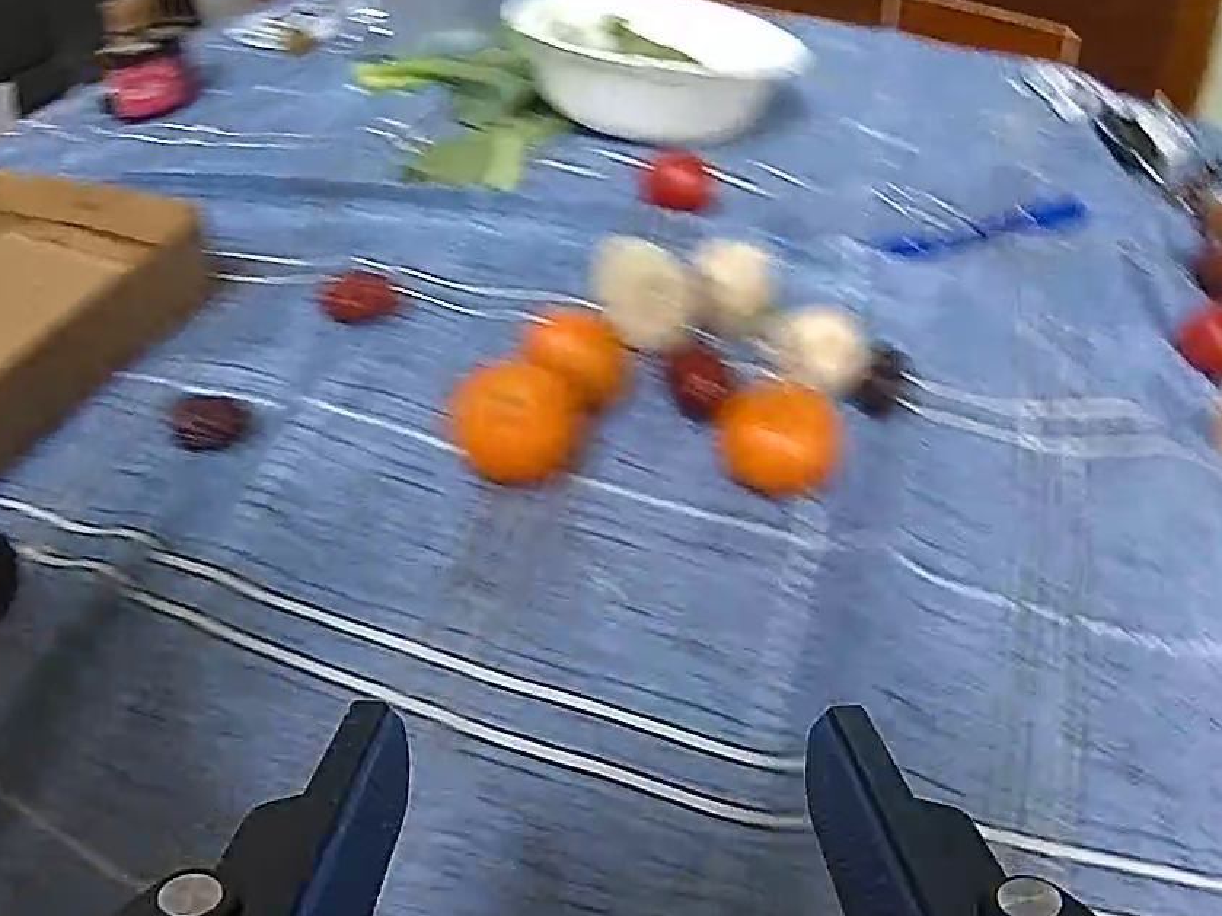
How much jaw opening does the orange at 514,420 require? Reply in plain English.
Something like 0.037 meters.
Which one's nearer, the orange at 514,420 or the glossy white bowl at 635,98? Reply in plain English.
Pretty sure it's the orange.
